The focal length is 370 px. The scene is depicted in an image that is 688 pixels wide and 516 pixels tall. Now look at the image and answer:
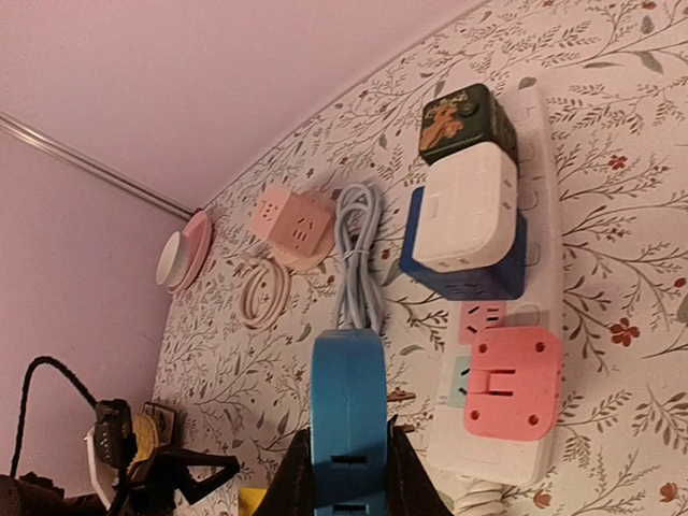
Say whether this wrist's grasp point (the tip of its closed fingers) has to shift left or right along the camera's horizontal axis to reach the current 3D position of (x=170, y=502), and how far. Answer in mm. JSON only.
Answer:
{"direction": "left", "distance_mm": 172}

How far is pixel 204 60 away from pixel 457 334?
1.907 feet

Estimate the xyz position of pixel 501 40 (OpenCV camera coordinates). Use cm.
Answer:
(18.1, -25.1, 35.0)

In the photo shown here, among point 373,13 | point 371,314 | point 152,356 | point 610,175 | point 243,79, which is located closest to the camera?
point 610,175

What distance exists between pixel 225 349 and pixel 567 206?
0.481 m

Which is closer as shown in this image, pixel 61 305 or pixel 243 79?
pixel 243 79

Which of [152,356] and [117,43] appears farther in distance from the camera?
[152,356]

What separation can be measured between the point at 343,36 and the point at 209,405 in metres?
0.599

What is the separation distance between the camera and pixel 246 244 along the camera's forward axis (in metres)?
0.601

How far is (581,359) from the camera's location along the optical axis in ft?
0.636

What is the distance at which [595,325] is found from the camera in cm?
19.5

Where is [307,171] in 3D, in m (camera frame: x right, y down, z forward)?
(-0.057, -0.128, 0.545)

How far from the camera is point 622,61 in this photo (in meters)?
0.229

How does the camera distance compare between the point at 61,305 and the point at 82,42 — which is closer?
the point at 82,42

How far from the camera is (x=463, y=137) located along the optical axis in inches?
8.62

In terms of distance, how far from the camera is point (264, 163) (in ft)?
2.249

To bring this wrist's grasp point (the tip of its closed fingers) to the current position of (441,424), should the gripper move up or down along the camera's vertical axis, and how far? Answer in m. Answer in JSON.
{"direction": "down", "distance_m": 0.057}

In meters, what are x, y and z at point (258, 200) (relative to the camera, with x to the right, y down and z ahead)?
(-0.156, -0.099, 0.639)

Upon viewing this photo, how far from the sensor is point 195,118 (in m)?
0.656

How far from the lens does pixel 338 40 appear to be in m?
0.501

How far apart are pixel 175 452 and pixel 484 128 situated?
0.378 metres

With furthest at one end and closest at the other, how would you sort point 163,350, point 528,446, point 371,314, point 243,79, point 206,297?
point 163,350, point 206,297, point 243,79, point 371,314, point 528,446

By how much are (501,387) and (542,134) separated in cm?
18.6

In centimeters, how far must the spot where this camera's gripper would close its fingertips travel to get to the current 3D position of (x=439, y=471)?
18.6

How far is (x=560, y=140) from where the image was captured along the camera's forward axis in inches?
10.20

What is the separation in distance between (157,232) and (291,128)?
0.489 metres

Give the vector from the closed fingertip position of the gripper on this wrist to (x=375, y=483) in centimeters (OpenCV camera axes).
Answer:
(0.5, -0.1, -2.1)
